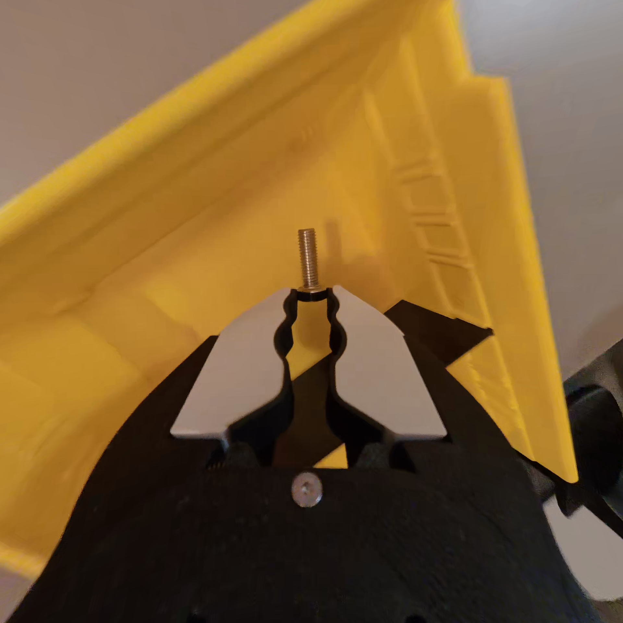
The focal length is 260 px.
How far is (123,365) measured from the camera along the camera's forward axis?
16.8cm

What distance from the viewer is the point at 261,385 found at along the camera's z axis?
7.6 centimetres

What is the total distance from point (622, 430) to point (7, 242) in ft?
1.882

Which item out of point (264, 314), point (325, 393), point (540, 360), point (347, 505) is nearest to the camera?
point (347, 505)

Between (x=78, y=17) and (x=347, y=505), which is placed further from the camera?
(x=78, y=17)

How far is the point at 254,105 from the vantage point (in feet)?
0.248

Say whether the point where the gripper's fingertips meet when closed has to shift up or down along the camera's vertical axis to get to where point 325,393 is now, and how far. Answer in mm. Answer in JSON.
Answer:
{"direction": "down", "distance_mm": 63}

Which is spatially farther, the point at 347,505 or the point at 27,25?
the point at 27,25

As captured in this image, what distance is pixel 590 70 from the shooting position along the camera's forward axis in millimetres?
189

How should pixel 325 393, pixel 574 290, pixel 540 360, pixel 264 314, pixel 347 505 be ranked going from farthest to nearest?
pixel 574 290 → pixel 325 393 → pixel 540 360 → pixel 264 314 → pixel 347 505

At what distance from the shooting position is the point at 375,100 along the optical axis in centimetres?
11.0

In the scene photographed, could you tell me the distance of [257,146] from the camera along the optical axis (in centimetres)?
11.3

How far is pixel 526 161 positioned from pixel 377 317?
206mm

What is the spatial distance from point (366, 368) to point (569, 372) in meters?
0.370

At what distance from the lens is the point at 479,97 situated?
7.8 centimetres

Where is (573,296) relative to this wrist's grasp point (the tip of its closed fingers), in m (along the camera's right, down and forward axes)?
(0.269, -0.006, 0.122)

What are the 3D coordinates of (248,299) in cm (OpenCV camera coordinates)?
(-4.3, -0.8, 17.9)

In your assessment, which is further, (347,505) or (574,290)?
(574,290)

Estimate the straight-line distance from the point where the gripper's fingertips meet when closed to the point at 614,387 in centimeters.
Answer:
45.4

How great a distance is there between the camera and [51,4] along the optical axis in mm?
115

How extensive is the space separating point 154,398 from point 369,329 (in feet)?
0.236

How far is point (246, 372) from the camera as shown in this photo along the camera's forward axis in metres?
0.081

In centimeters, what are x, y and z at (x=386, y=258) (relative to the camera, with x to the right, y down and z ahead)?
(5.4, -3.8, 18.9)

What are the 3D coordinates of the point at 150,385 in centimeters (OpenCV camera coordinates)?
(-11.1, 5.1, 17.9)

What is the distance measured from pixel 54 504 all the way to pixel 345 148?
0.208 m

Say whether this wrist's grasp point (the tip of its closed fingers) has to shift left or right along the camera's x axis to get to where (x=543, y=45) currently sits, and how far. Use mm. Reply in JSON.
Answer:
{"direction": "right", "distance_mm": 156}

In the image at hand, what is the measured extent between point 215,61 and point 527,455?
0.327 meters
